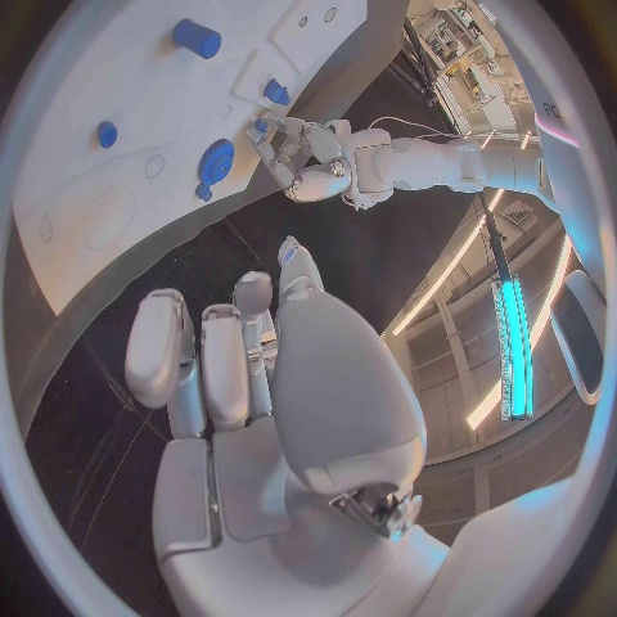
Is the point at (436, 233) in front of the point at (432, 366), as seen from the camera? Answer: yes
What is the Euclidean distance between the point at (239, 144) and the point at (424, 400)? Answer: Somewhere around 3.03 meters.
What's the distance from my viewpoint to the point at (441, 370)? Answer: 2.07 meters or so.
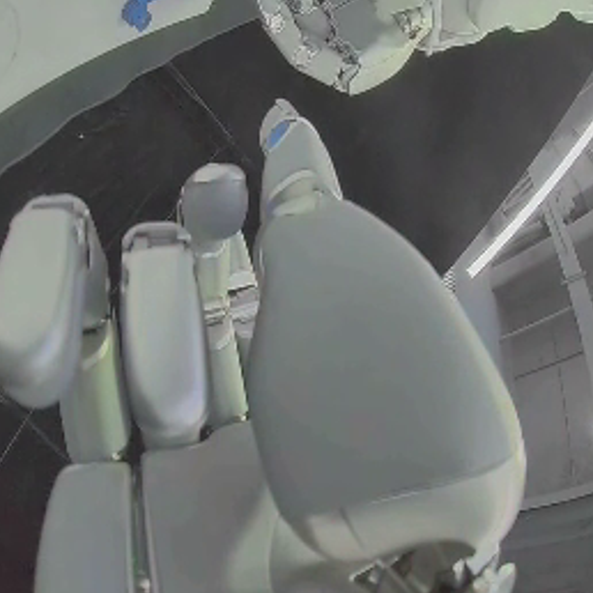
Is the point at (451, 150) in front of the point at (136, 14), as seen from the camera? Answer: no
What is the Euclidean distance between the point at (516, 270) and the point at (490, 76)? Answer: Somewhere around 2.43 meters.
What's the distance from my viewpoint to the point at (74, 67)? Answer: 0.19 meters or so.
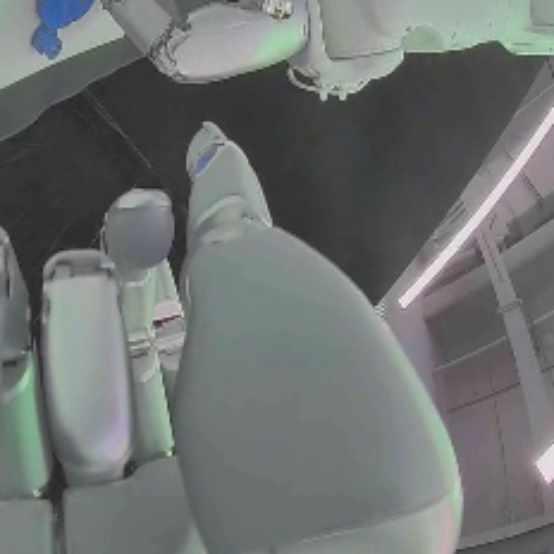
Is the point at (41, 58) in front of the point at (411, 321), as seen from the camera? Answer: yes
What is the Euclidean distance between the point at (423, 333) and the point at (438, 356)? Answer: Somewhere around 0.24 meters.
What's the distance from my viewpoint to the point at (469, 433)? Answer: 2.28 meters or so.
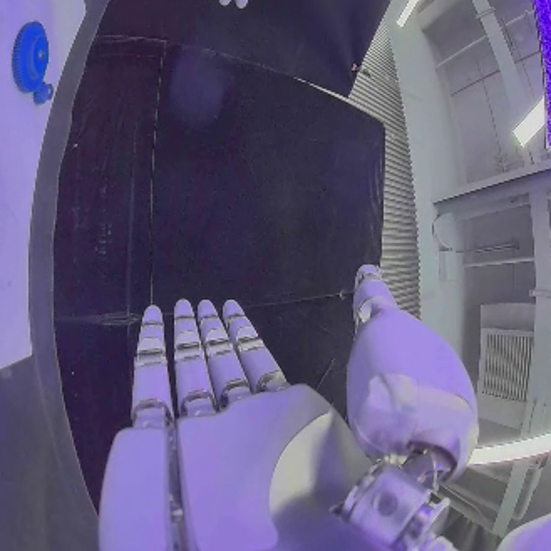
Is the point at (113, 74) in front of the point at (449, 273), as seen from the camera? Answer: yes
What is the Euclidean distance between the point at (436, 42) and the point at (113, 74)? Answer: Somewhere around 3.25 meters.
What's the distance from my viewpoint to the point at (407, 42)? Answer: 1.50 meters or so.
